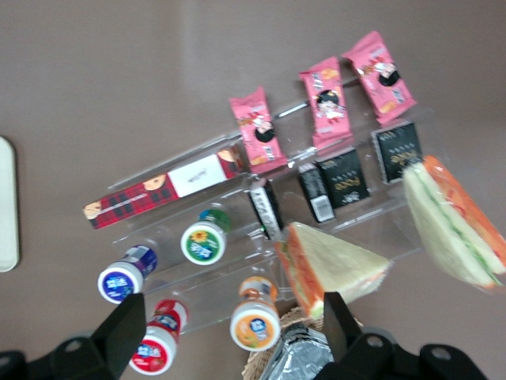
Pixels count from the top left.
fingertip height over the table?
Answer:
394 mm
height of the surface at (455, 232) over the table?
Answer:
222 mm
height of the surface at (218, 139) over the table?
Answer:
0 mm
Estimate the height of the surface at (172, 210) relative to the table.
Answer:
24 mm
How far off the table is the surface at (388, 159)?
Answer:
121 mm
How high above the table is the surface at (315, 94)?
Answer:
67 mm
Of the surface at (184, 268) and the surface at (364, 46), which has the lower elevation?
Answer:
the surface at (184, 268)
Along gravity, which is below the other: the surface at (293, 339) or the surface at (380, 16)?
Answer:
the surface at (380, 16)
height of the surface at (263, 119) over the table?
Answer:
66 mm
